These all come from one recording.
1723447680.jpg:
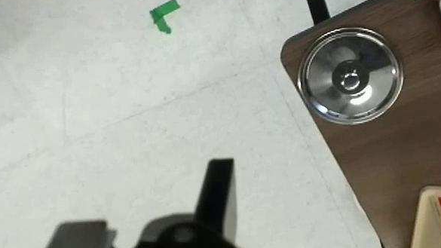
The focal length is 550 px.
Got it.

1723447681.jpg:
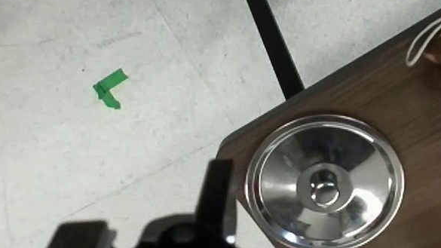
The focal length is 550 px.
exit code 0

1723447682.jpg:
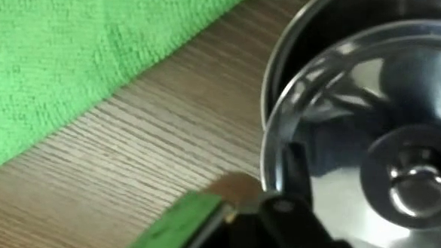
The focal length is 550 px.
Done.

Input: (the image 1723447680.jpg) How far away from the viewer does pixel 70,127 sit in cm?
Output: 152 centimeters
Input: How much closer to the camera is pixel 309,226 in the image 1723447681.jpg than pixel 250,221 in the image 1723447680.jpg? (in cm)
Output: 121 centimeters
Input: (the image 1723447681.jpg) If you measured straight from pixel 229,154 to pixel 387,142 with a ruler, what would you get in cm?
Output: 10 centimeters
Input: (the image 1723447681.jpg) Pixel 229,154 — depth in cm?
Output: 35 centimeters
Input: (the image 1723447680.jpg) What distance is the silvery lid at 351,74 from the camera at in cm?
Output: 51 centimeters
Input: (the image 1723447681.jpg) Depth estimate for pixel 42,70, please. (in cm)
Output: 116 centimeters
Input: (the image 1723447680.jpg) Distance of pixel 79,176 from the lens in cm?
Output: 159 centimeters
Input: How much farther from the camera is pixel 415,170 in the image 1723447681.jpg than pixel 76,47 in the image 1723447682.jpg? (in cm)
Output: 12 centimeters
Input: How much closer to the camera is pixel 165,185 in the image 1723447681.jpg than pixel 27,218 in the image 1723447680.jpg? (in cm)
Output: 45 centimeters
